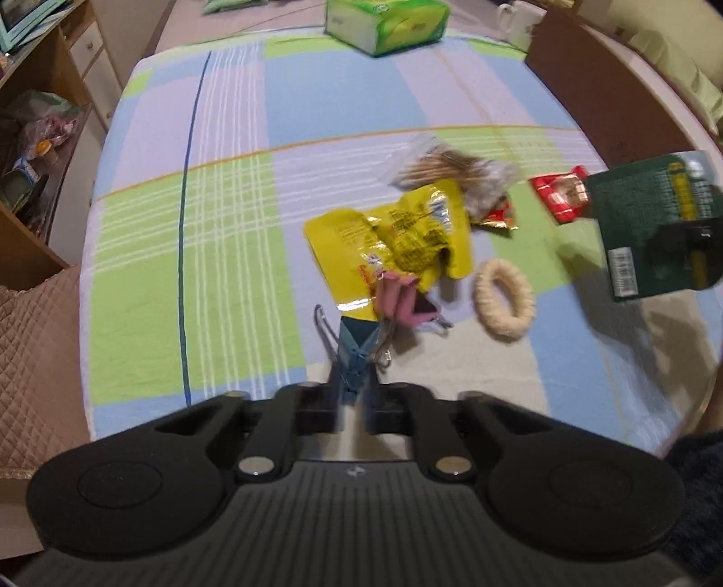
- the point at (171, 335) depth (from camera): 184 mm
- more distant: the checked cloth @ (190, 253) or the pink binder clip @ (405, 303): The checked cloth
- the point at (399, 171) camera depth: 244 mm
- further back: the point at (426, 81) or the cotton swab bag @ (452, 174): The point at (426, 81)
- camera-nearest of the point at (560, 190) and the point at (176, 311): The point at (176, 311)
